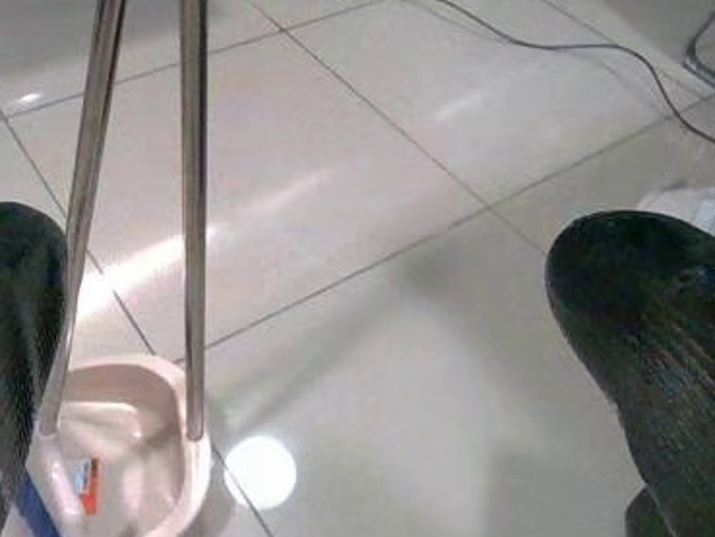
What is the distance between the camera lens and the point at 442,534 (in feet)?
2.799

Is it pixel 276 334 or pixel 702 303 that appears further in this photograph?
pixel 276 334

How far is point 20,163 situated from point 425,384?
660mm

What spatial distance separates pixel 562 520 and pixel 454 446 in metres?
0.130

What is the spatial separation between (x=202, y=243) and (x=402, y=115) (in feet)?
2.471

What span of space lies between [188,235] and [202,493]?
286 mm

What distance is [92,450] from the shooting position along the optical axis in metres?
0.836

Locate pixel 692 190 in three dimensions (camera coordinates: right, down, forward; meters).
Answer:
(0.499, -0.120, 1.242)

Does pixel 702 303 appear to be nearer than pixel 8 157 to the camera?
Yes

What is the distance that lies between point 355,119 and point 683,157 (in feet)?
1.713

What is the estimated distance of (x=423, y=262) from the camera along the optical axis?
1.085 meters

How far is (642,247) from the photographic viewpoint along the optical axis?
9.3 cm

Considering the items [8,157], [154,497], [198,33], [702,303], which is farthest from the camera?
[8,157]

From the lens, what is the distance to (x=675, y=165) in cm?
129.2

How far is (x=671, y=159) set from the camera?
129.8cm

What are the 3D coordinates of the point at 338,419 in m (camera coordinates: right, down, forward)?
(-0.025, 0.170, 0.914)

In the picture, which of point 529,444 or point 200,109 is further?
point 529,444

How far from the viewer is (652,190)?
124.2 cm

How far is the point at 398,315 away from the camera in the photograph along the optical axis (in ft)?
3.347

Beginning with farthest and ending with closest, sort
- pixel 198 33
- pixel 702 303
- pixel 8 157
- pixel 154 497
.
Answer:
pixel 8 157 > pixel 154 497 > pixel 198 33 > pixel 702 303

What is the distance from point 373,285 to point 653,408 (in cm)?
95.6

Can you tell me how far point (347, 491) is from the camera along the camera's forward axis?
0.864 metres

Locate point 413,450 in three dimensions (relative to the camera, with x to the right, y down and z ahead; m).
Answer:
(0.059, 0.200, 0.905)
